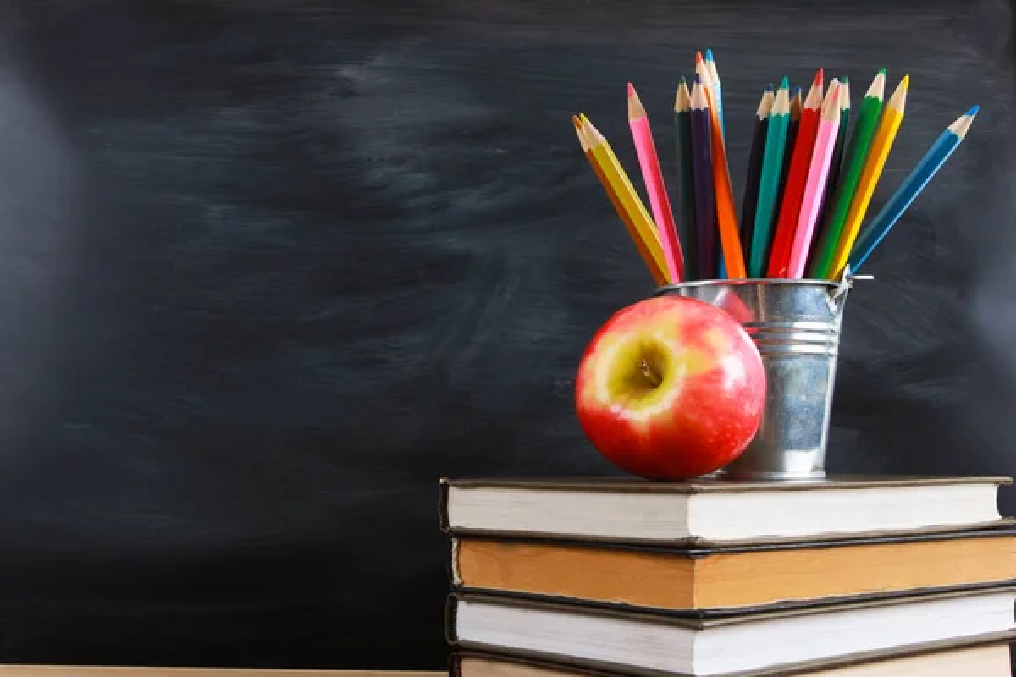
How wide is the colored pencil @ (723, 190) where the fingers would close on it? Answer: 7 millimeters.
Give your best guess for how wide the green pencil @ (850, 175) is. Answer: 7 millimeters.
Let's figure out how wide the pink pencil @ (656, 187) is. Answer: 8 millimeters.
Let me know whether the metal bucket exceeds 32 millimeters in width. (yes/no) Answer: Yes.
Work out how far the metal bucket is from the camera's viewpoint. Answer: 679 millimeters.
